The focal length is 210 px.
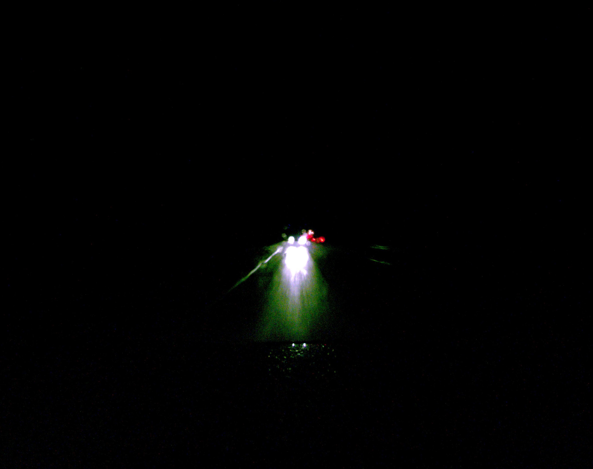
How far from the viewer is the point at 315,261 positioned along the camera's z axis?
12.8 m

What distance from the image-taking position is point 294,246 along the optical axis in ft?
102

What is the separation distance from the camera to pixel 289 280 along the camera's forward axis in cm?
781

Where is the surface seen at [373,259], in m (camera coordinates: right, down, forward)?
(5.07, 1.51, 13.83)

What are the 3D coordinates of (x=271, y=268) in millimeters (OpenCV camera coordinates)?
(-1307, 1572, 10360)

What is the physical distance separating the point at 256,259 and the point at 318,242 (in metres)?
23.1

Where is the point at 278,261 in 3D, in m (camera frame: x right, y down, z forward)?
(-1.19, 1.57, 13.21)

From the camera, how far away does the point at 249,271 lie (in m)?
8.84

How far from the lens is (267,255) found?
14792mm

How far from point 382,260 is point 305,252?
7.47 m

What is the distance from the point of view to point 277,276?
844cm

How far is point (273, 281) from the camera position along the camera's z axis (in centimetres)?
761

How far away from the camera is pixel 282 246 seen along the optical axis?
25.9 m

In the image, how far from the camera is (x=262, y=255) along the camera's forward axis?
14710 millimetres
